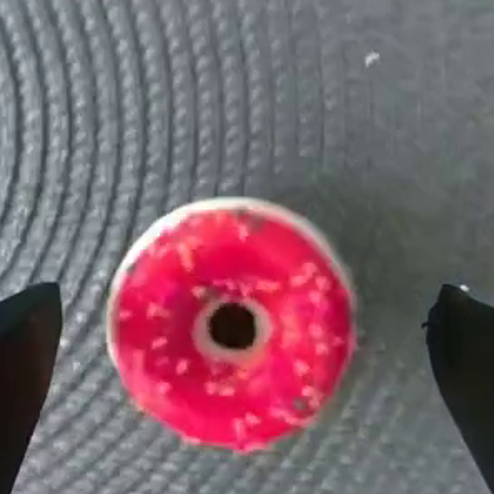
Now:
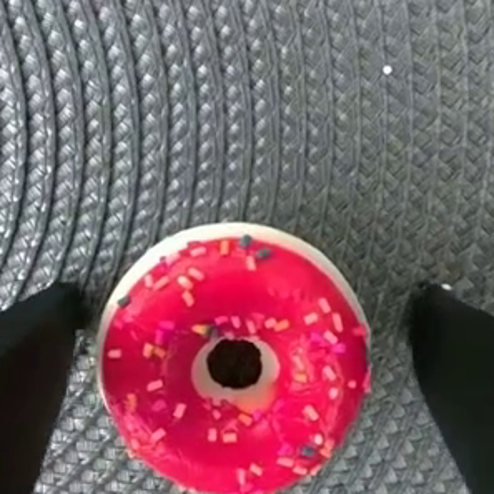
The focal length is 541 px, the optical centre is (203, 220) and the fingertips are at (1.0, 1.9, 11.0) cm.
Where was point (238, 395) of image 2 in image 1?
[236, 355]
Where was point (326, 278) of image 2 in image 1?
[315, 245]
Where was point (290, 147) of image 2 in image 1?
[282, 132]
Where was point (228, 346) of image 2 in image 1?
[230, 313]
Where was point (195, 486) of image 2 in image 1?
[196, 436]
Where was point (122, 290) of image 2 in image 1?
[129, 258]
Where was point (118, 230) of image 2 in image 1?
[126, 208]
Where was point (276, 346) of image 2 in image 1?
[269, 307]
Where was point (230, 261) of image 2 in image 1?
[225, 230]
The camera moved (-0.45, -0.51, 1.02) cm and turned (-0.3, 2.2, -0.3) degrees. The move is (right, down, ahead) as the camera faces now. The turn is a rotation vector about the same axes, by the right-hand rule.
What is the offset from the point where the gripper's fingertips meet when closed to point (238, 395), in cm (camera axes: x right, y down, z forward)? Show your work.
Same point in image 1: (236, 355)
Lens distortion: small
Without the rotation = (236, 355) rotated by (0.3, -2.2, 0.3) degrees = (214, 352)
Shift in y = 352 − 395 = -43 px
Pixels from centre = 352 − 220 = 132 px
Depth = (focal length × move down − pixels from centre × move ahead) / shift = (541 × (-0.51) − 132 × 1.02) / (-43) = (-275.91 − 134.64) / (-43) = -410.55 / (-43) = 9.5 cm
Right of the camera = (x − centre x) × depth / focal length = (238 − 203) × 9.5 / 541 = 0.6 cm
Down from the camera = (y − centre y) × depth / focal length = (395 − 220) × 9.5 / 541 = 3.1 cm
From the fingertips = (right, down, depth) − fingertips = (0.6, 3.1, 9.5) − (1.0, 1.9, 11.0) = (-0.4, 1.2, -1.5) cm
If I closed now, would that point be between the fingertips? yes
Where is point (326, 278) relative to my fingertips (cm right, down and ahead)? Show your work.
Same point in image 1: (315, 245)
Lens distortion: small
Without the rotation = (315, 245) rotated by (0.3, -2.2, 0.3) degrees = (293, 243)
Shift in y = 243 − 278 = -35 px
Pixels from centre = 243 − 220 = 23 px
Depth = (focal length × move down − pixels from centre × move ahead) / shift = (541 × (-0.51) − 23 × 1.02) / (-35) = (-275.91 − 23.46) / (-35) = -299.37 / (-35) = 8.6 cm
Right of the camera = (x − centre x) × depth / focal length = (326 − 203) × 8.6 / 541 = 2.0 cm
Down from the camera = (y − centre y) × depth / focal length = (278 − 220) × 8.6 / 541 = 0.9 cm
From the fingertips = (right, down, depth) − fingertips = (2.0, 0.9, 8.6) − (1.0, 1.9, 11.0) = (1.0, -1.0, -2.4) cm
If I closed now, would that point be between the fingertips? maybe
